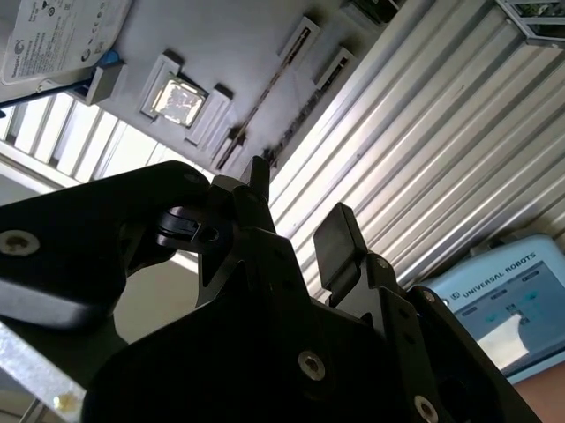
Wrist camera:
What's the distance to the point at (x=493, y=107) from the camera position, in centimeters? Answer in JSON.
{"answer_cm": 30.9}
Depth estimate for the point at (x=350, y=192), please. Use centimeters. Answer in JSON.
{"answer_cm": 35.2}
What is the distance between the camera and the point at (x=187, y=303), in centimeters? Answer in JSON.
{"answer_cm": 42.9}
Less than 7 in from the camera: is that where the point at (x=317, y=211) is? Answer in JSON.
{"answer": false}
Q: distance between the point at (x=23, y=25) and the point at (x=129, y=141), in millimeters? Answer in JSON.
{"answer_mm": 157}
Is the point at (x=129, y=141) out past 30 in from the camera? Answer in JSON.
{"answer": false}
